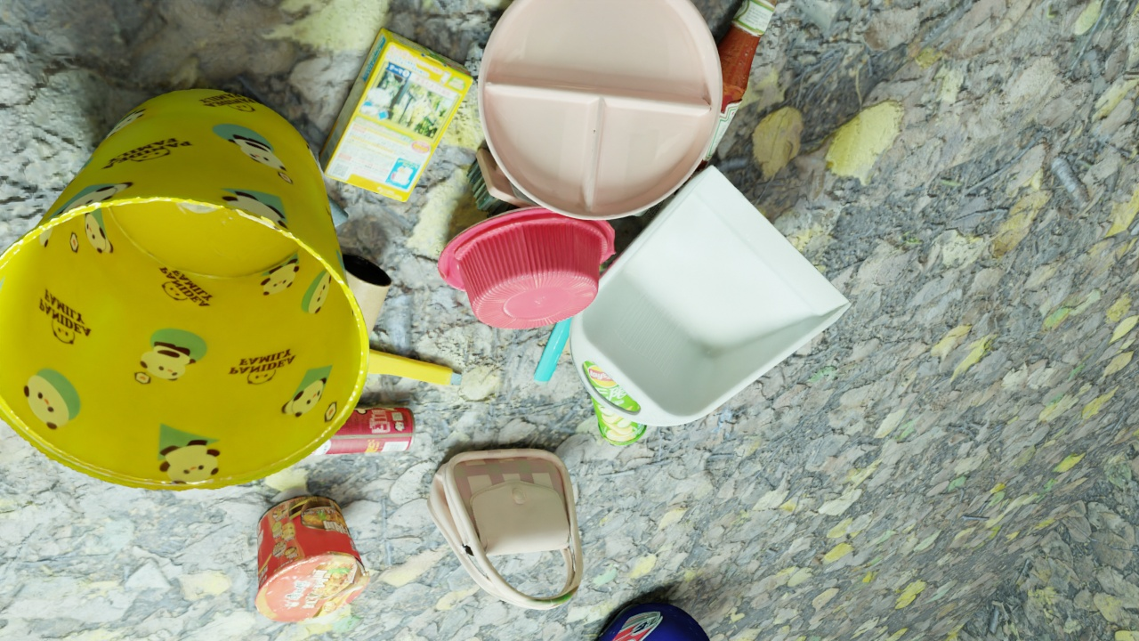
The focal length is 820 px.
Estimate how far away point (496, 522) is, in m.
1.04
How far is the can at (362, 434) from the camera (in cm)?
97.2
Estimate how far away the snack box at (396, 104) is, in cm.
73.9
